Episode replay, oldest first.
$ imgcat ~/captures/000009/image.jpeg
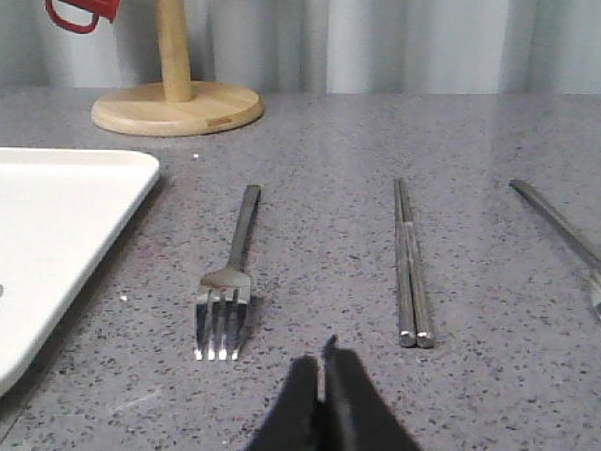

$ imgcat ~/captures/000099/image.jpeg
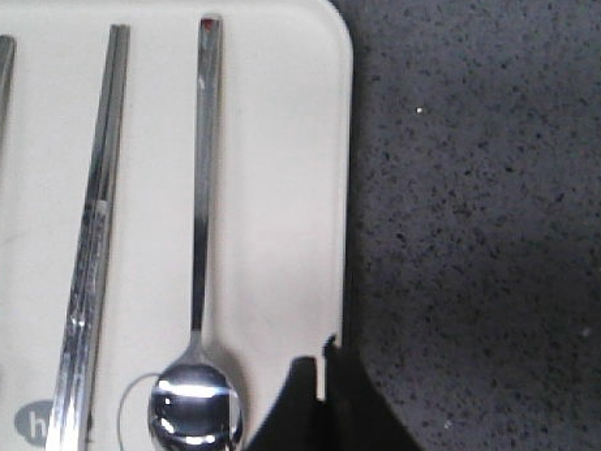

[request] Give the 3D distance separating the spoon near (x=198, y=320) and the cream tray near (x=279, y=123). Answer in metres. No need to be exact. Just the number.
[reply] 0.09
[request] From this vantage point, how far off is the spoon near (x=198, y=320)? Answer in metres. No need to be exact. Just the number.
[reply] 0.26
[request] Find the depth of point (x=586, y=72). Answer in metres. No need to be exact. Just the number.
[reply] 0.25
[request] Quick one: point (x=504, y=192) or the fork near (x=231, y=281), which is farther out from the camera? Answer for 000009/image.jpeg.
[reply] point (x=504, y=192)
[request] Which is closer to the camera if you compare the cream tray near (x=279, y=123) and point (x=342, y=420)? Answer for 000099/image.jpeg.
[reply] point (x=342, y=420)
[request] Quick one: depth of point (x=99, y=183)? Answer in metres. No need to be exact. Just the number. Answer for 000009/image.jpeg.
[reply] 0.43
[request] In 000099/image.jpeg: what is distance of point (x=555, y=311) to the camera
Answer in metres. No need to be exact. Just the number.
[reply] 0.24
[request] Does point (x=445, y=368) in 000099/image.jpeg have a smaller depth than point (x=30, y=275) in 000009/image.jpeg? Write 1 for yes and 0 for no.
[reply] 1
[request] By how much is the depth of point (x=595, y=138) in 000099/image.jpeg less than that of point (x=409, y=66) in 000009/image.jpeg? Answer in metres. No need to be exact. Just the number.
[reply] 0.40
